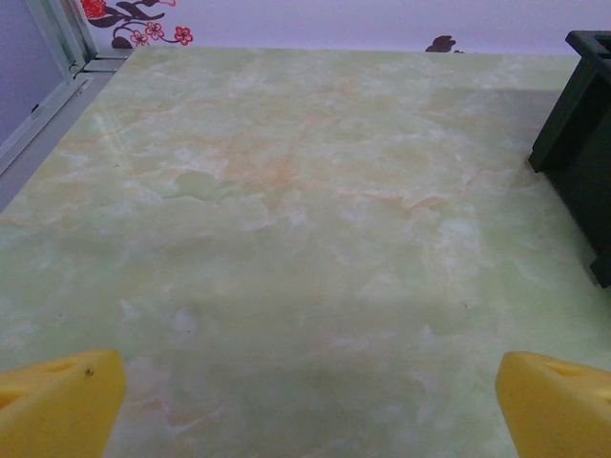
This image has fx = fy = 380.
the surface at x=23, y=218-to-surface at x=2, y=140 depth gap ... 11.0 cm.
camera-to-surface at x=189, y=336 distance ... 17.5 cm.
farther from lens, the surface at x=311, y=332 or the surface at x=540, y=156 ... The surface at x=540, y=156.
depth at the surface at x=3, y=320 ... 18.0 cm.
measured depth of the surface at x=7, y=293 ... 19.0 cm.
